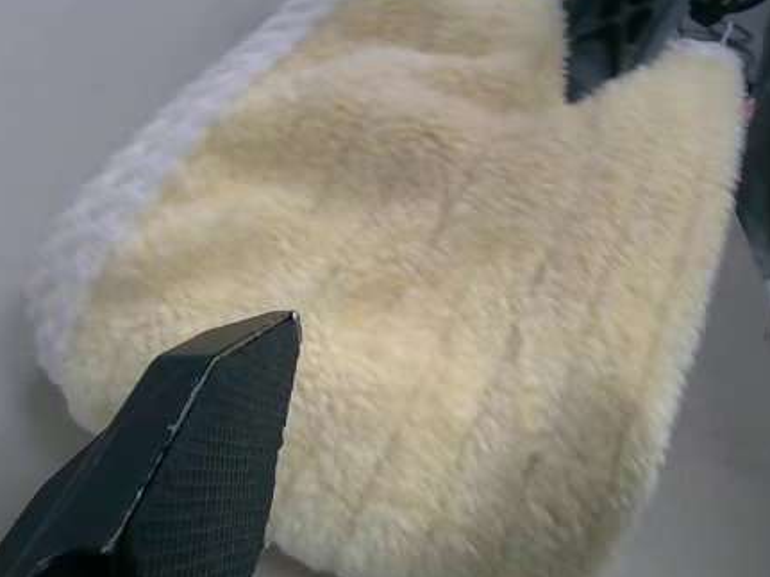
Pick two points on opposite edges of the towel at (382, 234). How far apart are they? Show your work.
Real size ≈ 11.2 cm
Edges: (159, 112), (680, 397)
Size in pixels = sqrt((680 - 159)^2 + (397 - 112)^2) = 594 px
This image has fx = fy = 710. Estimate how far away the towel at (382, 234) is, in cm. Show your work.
Depth = focal length * real size / size in pixels = 710 * 11.2 / 594 = 13.4 cm
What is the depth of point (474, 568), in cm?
11.2
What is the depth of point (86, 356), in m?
0.120
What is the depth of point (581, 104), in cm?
16.1
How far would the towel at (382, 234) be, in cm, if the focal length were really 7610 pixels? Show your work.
Depth = focal length * real size / size in pixels = 7610 * 11.2 / 594 = 143.5 cm
